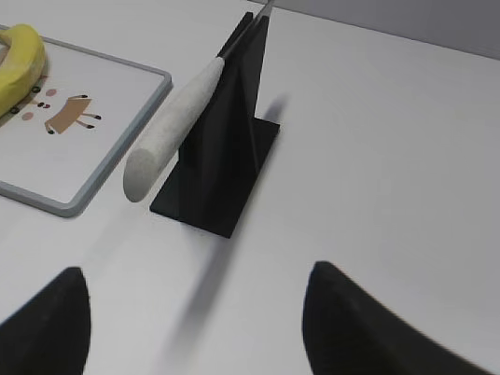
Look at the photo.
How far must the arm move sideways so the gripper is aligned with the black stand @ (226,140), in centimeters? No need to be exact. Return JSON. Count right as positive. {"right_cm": 3}
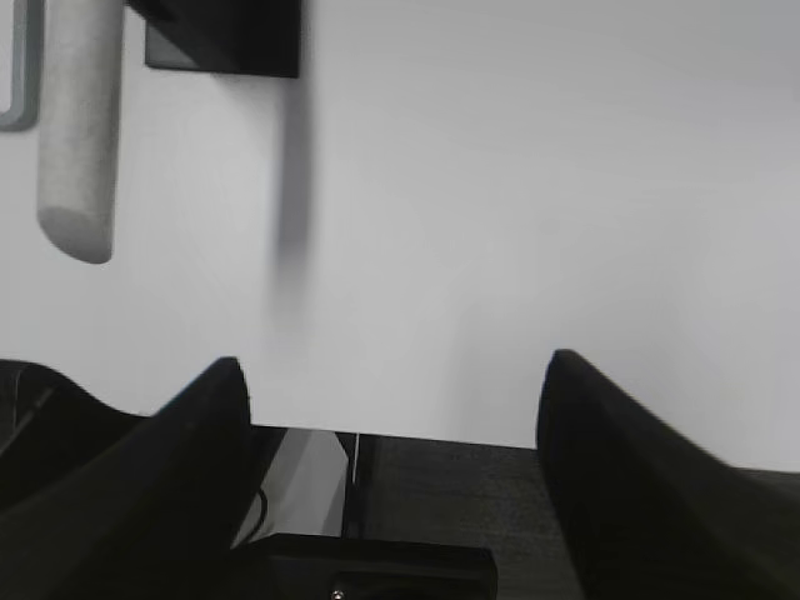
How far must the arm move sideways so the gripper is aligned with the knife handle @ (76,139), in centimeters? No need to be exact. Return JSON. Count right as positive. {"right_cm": -9}
